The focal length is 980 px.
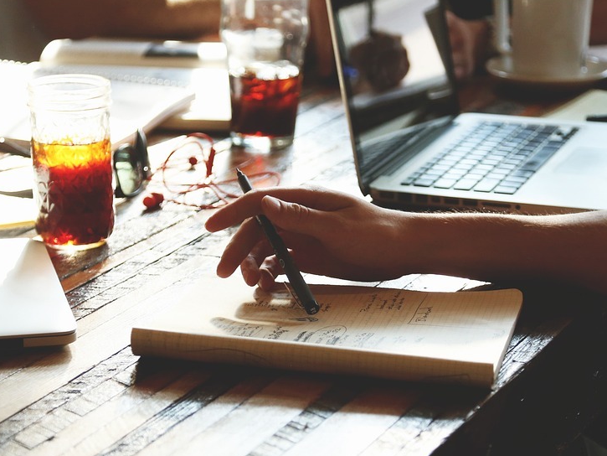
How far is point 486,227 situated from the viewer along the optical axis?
2.99 feet

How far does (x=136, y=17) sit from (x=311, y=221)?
4.19ft

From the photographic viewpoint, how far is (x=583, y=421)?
0.89m

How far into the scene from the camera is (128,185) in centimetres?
118

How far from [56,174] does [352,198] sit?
1.03ft

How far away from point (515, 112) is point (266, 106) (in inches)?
16.4

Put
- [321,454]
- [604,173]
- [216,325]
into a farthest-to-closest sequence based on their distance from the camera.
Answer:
[604,173] > [216,325] > [321,454]

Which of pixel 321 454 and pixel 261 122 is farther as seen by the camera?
pixel 261 122

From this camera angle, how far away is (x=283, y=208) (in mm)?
857

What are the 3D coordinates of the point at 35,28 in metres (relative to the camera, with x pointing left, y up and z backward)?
(0.61, 0.46, -2.25)

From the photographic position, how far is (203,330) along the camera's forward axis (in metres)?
0.76

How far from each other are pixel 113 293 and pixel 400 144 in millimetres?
510

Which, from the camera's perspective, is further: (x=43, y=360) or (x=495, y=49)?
(x=495, y=49)

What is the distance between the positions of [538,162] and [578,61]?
467mm

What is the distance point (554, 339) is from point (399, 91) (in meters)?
0.57

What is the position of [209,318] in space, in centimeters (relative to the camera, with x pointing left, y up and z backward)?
(8, -7, -79)

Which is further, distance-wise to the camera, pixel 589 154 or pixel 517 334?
pixel 589 154

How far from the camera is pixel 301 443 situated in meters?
0.65

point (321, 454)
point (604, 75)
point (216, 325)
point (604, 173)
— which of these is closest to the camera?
point (321, 454)

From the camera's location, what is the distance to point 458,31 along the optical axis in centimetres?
178

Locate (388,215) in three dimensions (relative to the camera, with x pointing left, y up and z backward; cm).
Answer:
(-8, 1, -90)

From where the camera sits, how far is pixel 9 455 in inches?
25.0

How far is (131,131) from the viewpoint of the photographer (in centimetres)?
128
